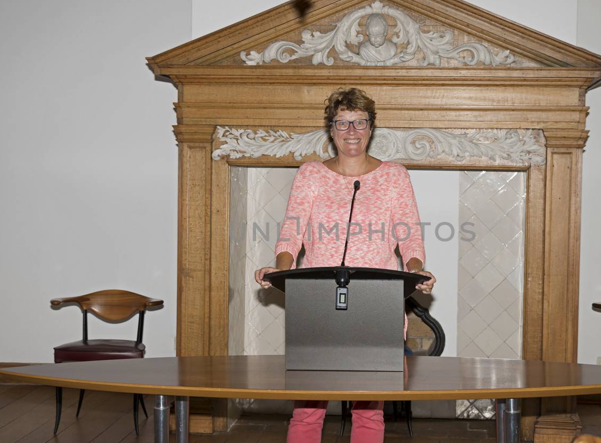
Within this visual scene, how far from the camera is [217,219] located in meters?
4.44

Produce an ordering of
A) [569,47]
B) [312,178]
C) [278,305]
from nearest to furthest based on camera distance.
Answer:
[312,178] → [569,47] → [278,305]

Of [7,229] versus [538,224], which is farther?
[7,229]

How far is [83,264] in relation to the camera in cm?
540

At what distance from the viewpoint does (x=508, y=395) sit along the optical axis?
6.82 feet

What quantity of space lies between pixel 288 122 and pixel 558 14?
158cm

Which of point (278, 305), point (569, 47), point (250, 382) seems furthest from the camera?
point (278, 305)

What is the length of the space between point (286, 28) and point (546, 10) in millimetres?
1419

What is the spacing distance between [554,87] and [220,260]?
79.0 inches

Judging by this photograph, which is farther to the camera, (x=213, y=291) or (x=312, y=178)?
(x=213, y=291)

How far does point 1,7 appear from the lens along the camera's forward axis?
5485 millimetres

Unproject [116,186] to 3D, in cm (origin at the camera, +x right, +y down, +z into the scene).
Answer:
(-120, -23, 535)

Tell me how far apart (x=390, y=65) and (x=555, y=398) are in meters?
1.99

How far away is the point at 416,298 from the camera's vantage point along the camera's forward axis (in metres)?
4.64

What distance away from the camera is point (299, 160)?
4387 mm

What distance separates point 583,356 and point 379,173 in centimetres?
271

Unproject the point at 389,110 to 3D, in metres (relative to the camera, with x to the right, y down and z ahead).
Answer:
(0.48, -0.60, 4.31)

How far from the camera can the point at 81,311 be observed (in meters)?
5.20

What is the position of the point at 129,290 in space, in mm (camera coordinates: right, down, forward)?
(-1112, 454, 5360)

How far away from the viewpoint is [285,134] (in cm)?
440

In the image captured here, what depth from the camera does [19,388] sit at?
214 inches

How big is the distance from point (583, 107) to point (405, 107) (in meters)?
0.92

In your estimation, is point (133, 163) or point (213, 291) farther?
point (133, 163)
